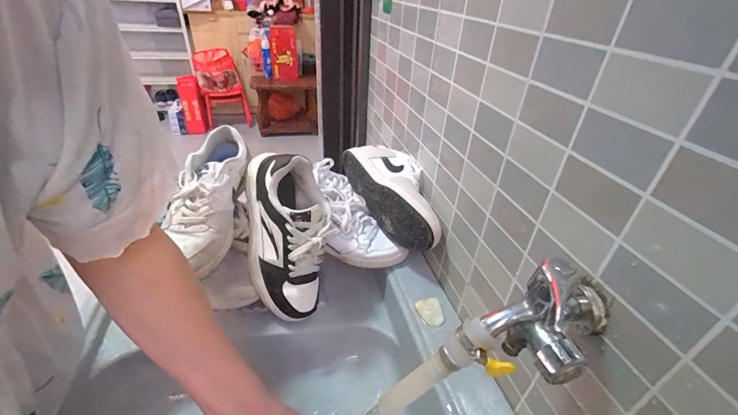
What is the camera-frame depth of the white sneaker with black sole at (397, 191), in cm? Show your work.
Opposite edges: (364, 146), (433, 248)
Real span parallel to the image plane ≈ 23.0 cm
Apparent span = √((433 − 364)² + (248 − 146)²) = 123 px
Focal length ≈ 330 px
Distance from the camera = focal length × real span ÷ apparent span = 330 × 23.0 ÷ 123 = 61.7 cm
